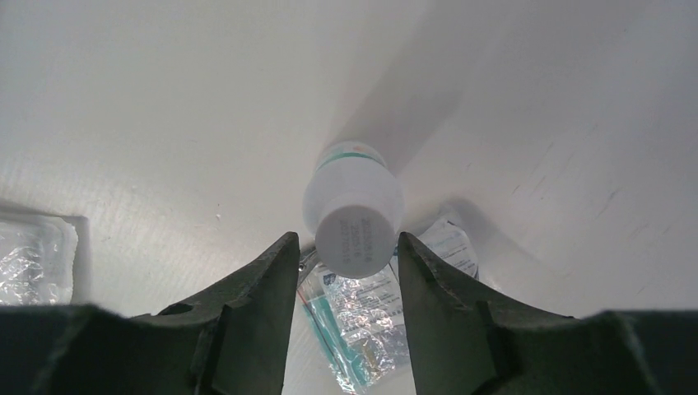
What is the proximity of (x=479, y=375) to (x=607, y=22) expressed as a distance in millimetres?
227

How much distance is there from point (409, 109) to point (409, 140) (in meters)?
0.02

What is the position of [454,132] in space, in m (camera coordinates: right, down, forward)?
(0.062, -0.040, 0.214)

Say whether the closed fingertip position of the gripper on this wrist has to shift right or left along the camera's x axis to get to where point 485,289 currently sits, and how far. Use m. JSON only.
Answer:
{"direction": "right", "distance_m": 0.035}

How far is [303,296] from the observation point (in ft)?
0.78

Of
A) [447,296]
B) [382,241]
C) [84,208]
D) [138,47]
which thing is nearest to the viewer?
[447,296]

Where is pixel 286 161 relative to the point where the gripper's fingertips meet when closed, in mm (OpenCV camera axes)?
(-38, -39, 65)

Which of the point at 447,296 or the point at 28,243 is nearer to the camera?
the point at 447,296

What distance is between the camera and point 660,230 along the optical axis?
9.32 inches

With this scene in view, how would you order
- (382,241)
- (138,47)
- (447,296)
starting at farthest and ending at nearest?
(138,47)
(382,241)
(447,296)

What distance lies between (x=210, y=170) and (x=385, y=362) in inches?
6.54

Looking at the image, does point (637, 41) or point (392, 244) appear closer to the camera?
point (392, 244)

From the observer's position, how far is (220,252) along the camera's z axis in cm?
23.0

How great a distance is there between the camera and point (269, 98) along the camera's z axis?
20.4cm

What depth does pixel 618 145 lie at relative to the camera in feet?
0.72

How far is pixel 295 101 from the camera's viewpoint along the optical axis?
0.20 metres

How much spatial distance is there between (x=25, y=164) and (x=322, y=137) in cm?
17.8

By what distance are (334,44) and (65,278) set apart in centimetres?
22.3

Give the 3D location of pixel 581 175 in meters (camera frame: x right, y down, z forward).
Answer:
(0.146, -0.014, 0.224)

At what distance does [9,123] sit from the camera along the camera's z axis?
20.3cm

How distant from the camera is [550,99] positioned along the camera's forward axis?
210mm

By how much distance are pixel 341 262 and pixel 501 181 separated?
0.14m

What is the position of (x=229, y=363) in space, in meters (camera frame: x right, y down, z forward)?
(-0.022, 0.029, 0.062)

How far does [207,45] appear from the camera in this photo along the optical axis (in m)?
0.20

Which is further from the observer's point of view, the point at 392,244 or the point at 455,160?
the point at 455,160

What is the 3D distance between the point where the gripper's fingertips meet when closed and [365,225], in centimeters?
2.8

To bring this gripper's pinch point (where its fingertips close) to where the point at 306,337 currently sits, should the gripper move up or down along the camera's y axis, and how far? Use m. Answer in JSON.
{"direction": "down", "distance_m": 0.082}
